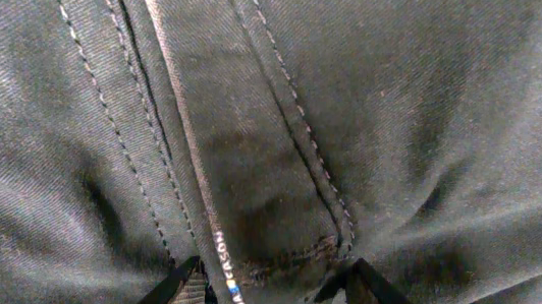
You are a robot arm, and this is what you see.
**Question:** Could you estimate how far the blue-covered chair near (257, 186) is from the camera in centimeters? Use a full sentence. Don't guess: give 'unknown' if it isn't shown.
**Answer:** unknown

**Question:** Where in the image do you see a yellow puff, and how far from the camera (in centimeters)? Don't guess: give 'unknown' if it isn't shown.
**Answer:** unknown

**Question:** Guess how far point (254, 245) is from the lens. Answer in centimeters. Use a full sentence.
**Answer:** The estimated depth of point (254, 245) from the camera is 9.4 centimetres.

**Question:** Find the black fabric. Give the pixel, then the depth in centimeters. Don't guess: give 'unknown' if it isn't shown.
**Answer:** (411, 93), 8.8 centimetres

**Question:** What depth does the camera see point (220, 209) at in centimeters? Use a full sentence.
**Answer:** Judging by eye, point (220, 209) is 9.0 centimetres from the camera.

